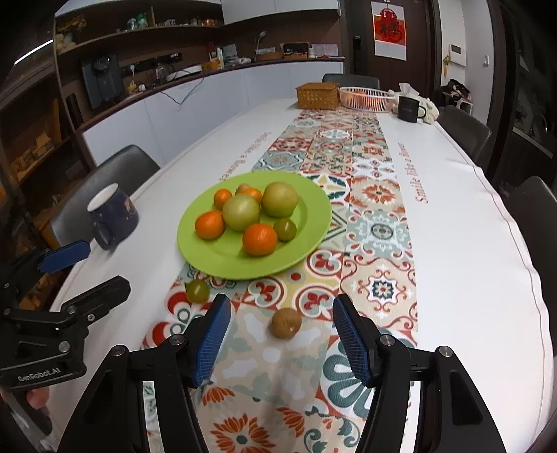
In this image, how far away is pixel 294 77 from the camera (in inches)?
58.17

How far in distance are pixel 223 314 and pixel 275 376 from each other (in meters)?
0.11

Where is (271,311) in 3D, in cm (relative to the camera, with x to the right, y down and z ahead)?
(-1.0, 7.4, 21.3)

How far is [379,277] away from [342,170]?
0.780ft

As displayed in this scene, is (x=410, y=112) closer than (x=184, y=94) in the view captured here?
Yes

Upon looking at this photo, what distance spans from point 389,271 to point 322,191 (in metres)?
0.15

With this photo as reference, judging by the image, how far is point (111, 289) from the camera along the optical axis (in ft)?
0.33

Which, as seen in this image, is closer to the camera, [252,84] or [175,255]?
[175,255]

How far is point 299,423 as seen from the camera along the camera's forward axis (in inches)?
5.26

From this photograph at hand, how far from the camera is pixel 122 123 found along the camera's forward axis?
0.70 meters

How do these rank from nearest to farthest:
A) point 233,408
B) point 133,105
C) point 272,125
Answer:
1. point 233,408
2. point 272,125
3. point 133,105

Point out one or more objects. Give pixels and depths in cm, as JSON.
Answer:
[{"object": "white worktop", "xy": [452, 244], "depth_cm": 23.9}, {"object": "lime-green round plate", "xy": [209, 258], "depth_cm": 25.2}]

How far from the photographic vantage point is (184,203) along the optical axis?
14.60 inches

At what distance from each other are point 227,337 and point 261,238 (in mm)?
112

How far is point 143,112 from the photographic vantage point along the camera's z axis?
79.2cm

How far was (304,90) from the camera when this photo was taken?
69.4 cm

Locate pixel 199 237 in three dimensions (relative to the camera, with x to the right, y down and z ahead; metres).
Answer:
(-0.114, -0.004, 0.281)

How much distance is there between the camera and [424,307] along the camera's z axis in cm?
18.9
